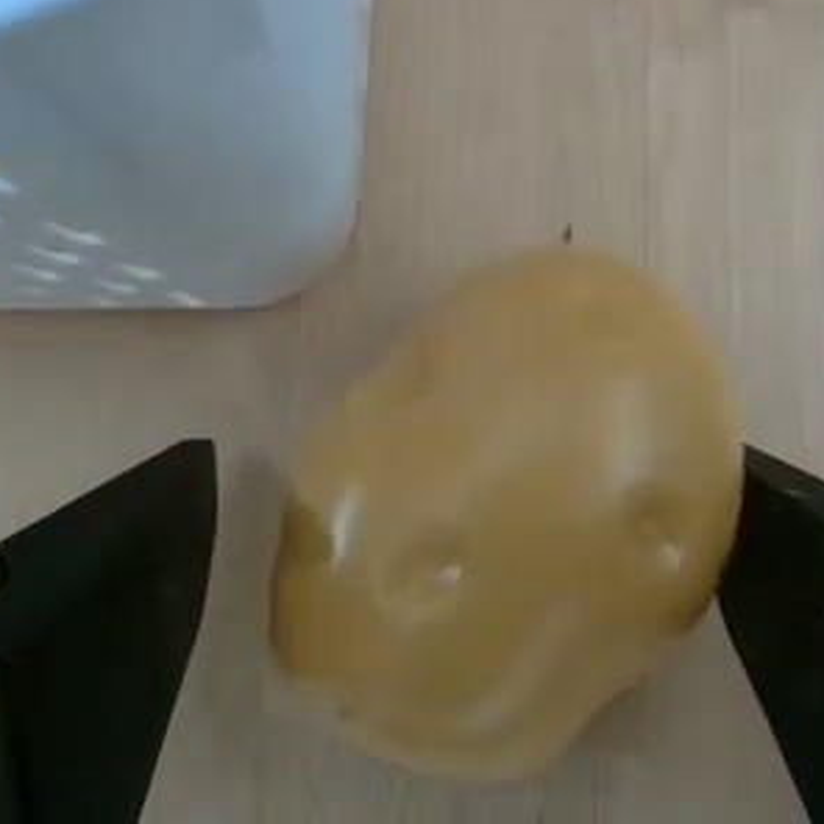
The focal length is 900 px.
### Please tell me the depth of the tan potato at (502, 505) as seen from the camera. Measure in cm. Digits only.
8.3

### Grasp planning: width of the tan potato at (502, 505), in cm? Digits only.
5.4

